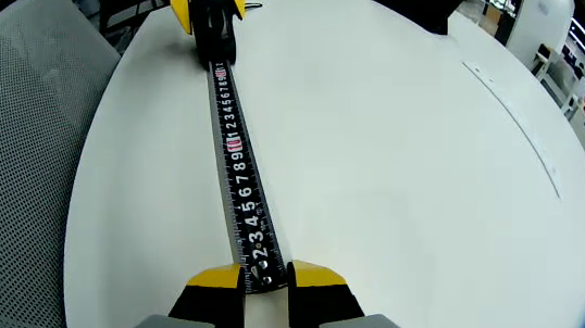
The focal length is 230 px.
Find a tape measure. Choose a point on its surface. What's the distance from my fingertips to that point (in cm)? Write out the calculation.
Where the fingertips would meet: at (267, 261), depth ≈ 12.5 cm
Tape measure: at (249, 223), depth ≈ 12.9 cm
Ahead = object depth − fingertip depth = 12.9 − 12.5 = 0.4 cm
Right of the fingertips ≈ -1.0 cm
Down from the fingertips ≈ -2.3 cm
Total distance = √(ahead² + right² + down²) = √(0.4² + (-1.0)² + (-2.3)²) = 2.5 cm
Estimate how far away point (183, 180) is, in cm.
16.5
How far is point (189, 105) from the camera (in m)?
0.215
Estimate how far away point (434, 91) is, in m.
0.221
